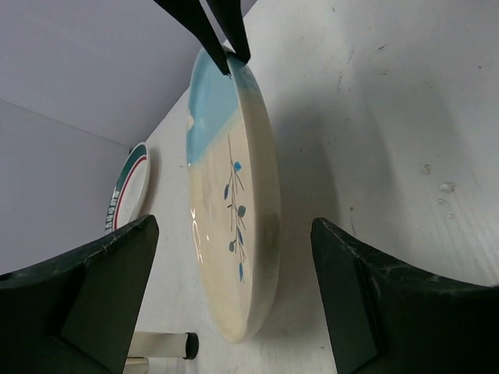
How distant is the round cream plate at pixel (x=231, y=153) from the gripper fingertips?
around 6.2cm
